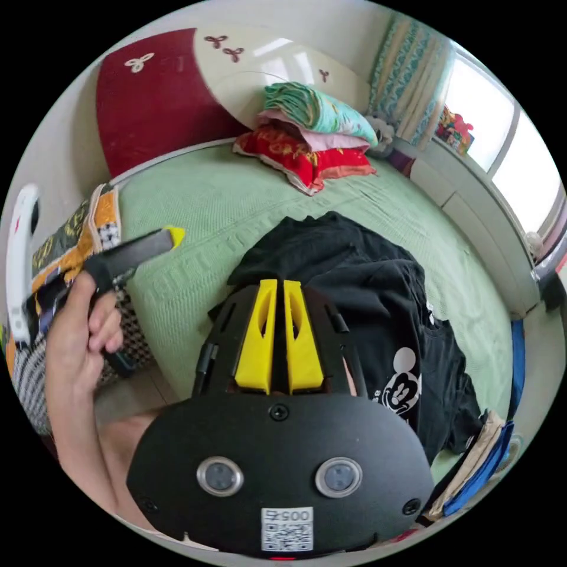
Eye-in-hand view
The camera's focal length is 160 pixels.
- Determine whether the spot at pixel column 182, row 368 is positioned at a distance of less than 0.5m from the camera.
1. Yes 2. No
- 1
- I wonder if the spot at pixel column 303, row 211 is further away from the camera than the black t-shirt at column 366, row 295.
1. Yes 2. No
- 1
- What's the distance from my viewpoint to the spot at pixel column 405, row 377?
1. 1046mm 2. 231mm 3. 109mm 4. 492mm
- 2
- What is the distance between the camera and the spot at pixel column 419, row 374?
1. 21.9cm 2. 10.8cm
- 1
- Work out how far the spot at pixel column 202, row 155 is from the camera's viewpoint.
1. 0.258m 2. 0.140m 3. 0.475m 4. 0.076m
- 3
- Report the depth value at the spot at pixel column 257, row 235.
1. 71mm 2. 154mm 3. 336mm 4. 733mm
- 3
